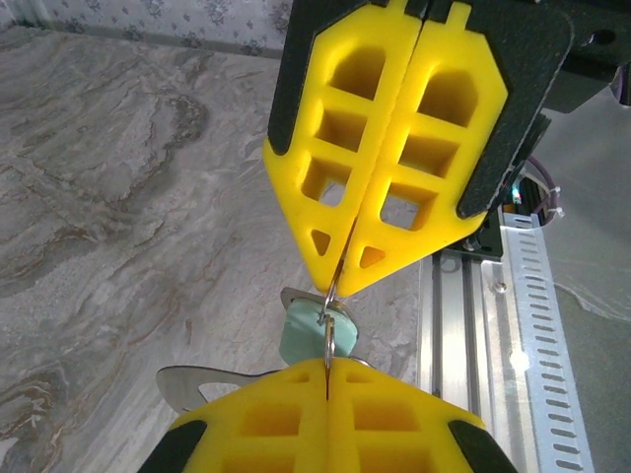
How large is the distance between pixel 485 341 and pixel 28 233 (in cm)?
45.5

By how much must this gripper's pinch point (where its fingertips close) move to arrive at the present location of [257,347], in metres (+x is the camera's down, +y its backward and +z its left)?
(0.058, -0.232, 0.054)

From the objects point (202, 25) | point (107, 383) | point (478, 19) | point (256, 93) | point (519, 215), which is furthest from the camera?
point (202, 25)

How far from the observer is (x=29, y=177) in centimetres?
43.6

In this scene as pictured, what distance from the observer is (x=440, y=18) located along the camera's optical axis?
0.233 ft

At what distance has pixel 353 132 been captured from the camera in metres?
0.088

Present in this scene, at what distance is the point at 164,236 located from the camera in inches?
15.46

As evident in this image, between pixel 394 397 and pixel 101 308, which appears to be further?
pixel 101 308

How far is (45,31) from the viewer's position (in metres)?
0.652

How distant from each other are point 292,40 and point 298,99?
11 mm

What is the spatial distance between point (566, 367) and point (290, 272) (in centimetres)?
25.5

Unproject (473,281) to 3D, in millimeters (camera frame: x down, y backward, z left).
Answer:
(43, -376, -149)

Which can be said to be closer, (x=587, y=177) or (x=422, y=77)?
(x=422, y=77)

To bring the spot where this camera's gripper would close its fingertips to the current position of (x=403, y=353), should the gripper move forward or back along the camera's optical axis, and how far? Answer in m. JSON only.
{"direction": "forward", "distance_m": 0.234}

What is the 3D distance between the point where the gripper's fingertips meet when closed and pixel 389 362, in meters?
0.246

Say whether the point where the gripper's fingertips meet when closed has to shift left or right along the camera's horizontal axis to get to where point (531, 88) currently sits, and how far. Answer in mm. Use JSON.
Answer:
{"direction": "right", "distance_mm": 38}

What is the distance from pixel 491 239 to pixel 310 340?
343 mm

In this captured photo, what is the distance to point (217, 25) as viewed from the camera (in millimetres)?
679

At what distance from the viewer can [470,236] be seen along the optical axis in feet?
1.283

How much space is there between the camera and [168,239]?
39.0 cm

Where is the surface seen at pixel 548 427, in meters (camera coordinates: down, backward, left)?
(0.147, -0.295, -0.176)

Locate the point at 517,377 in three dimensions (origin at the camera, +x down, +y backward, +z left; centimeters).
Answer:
(11.7, -31.9, -16.3)

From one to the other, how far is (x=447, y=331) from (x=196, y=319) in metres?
0.221

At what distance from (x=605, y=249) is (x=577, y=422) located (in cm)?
19.6

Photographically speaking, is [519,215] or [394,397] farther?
[519,215]

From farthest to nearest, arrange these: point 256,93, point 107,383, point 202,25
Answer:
point 202,25 > point 256,93 > point 107,383

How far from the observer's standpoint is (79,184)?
43.2cm
